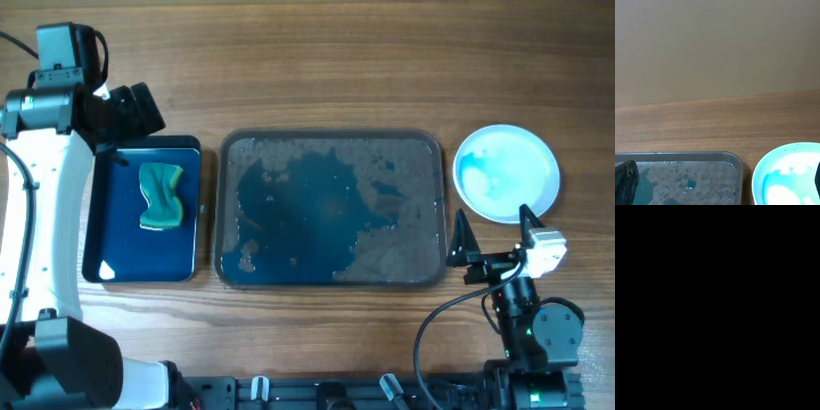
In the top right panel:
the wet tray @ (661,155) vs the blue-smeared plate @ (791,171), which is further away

the wet tray

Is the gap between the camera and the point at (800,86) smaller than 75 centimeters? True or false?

true

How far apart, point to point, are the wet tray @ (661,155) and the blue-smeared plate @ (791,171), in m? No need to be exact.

0.26 meters

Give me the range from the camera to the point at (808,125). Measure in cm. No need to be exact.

42 centimeters

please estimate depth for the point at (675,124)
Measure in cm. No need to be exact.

53 centimeters

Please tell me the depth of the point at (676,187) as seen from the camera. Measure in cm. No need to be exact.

32 centimeters

